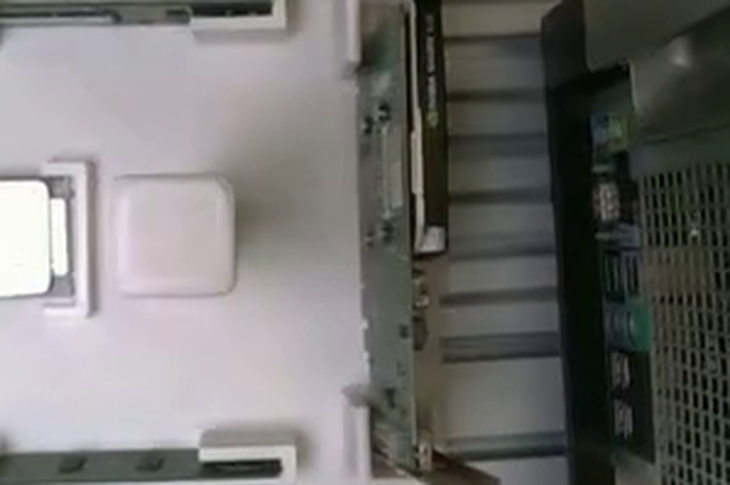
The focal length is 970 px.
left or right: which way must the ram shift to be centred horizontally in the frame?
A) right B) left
A)
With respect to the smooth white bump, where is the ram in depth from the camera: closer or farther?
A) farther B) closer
A)
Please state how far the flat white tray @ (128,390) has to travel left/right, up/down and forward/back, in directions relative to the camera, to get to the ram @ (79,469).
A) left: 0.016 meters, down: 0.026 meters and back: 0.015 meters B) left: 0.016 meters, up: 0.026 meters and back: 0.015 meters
A)
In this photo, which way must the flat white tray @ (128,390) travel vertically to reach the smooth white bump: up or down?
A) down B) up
B)
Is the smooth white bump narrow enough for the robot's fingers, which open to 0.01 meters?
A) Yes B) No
B)
